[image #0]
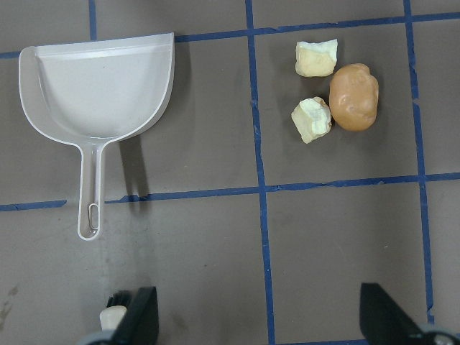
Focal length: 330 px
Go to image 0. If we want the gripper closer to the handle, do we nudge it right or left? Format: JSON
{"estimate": "left"}
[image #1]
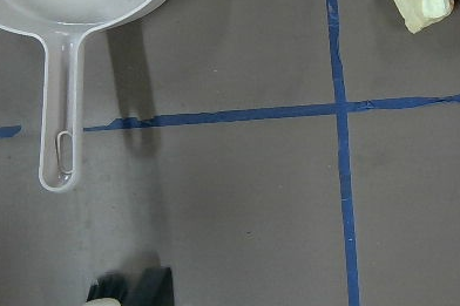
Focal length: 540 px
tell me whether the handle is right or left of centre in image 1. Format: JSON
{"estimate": "left"}
